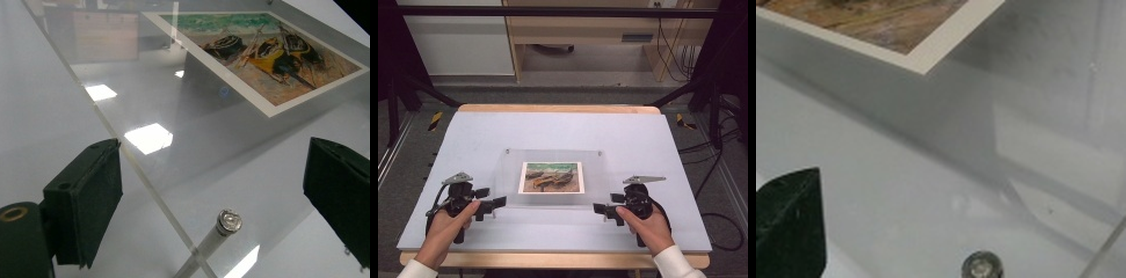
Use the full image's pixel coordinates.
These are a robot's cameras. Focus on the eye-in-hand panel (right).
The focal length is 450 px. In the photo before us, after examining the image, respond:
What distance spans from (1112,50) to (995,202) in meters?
0.075

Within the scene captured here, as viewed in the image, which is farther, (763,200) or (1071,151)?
(1071,151)

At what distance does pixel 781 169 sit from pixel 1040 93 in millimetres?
132

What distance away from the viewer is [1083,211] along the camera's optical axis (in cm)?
14.6

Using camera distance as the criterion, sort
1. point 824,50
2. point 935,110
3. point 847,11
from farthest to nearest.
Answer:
point 824,50 > point 935,110 > point 847,11

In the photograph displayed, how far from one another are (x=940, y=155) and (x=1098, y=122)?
0.063 meters

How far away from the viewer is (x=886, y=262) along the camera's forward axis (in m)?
0.169

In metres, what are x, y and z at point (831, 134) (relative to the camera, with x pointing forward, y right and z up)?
(0.220, -0.054, 0.002)

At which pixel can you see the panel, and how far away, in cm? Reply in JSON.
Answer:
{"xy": [1087, 72], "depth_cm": 17.4}

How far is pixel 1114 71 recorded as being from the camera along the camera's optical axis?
169 mm

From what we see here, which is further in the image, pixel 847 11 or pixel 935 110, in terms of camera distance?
pixel 935 110

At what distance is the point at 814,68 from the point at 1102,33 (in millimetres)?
155

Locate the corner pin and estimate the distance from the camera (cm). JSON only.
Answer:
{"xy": [981, 268], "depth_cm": 8.1}

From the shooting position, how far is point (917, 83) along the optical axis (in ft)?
0.697

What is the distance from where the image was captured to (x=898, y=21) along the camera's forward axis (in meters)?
0.159

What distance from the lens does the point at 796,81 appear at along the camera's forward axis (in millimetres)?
258

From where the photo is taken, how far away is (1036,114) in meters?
0.174

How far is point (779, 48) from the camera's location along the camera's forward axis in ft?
0.929

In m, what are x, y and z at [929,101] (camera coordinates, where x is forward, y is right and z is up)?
(0.203, -0.005, 0.016)
